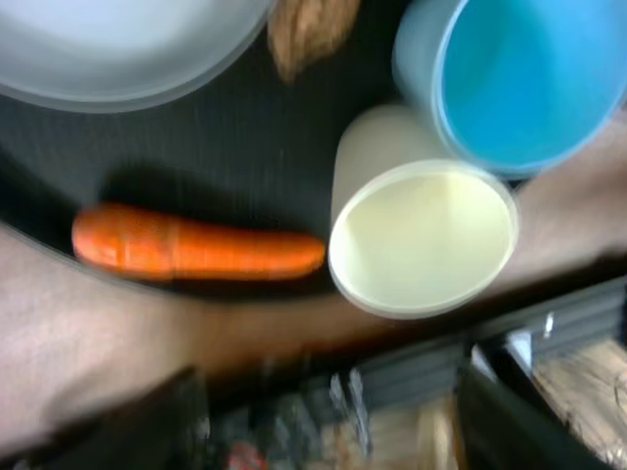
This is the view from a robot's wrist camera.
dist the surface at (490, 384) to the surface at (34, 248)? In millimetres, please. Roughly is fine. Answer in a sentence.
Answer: The segment joining the surface at (490, 384) and the surface at (34, 248) has a length of 256 mm.
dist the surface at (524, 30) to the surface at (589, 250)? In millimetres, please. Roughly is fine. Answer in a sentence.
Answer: The segment joining the surface at (524, 30) and the surface at (589, 250) has a length of 192 mm.
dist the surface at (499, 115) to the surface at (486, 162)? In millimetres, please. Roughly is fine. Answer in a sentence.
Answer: The segment joining the surface at (499, 115) and the surface at (486, 162) has a length of 35 mm.
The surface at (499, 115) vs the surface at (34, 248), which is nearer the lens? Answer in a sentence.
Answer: Weighing the surface at (499, 115) against the surface at (34, 248) for camera distance, the nearer is the surface at (499, 115).
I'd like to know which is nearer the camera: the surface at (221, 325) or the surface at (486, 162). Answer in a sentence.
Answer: Measured from the camera, the closer of the surface at (221, 325) and the surface at (486, 162) is the surface at (486, 162).
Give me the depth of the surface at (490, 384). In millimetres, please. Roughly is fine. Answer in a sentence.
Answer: The estimated depth of the surface at (490, 384) from the camera is 78 mm.
